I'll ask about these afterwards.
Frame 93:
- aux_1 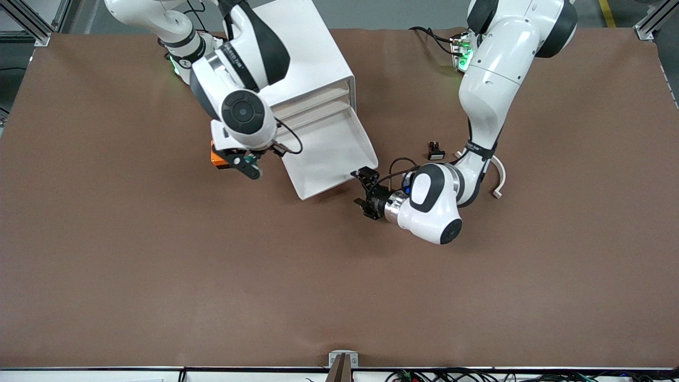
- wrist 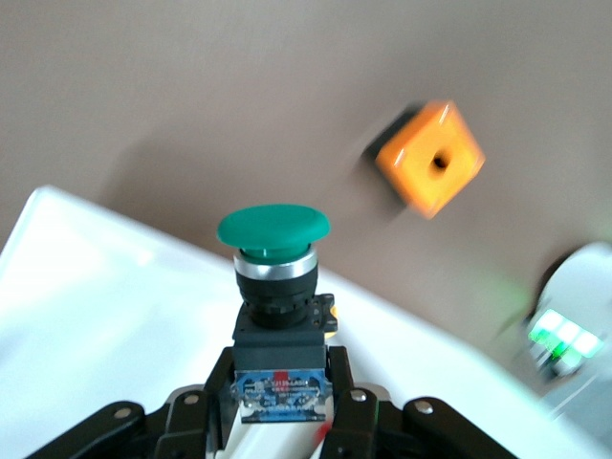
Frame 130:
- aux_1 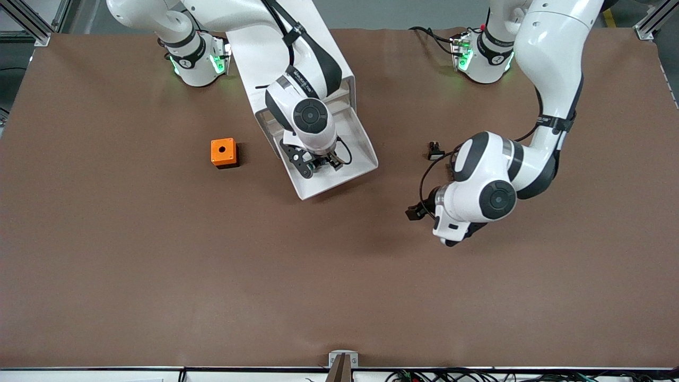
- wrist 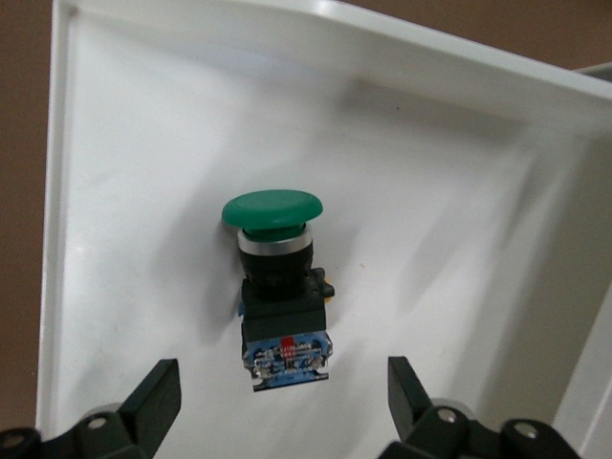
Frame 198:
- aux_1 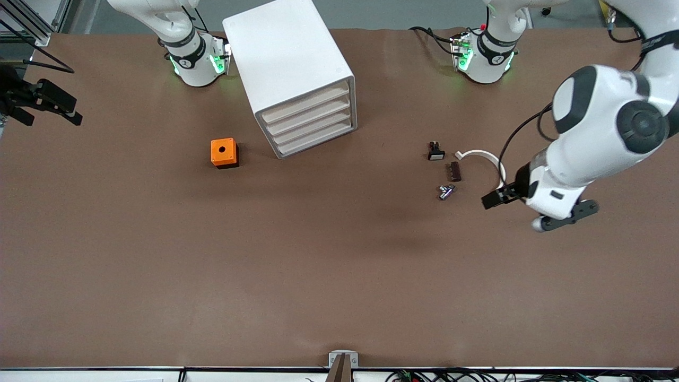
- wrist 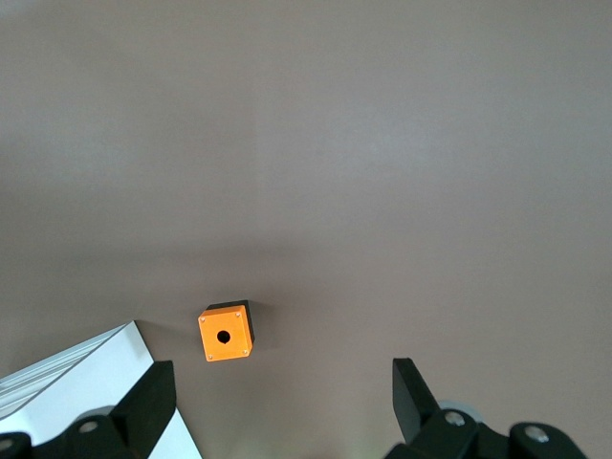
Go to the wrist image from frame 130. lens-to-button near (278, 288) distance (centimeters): 17
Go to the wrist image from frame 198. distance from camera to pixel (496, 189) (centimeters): 62
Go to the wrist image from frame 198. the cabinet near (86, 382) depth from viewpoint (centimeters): 50
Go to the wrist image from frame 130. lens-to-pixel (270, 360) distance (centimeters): 17
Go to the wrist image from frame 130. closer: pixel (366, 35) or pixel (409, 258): pixel (366, 35)
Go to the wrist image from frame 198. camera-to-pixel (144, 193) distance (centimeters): 64
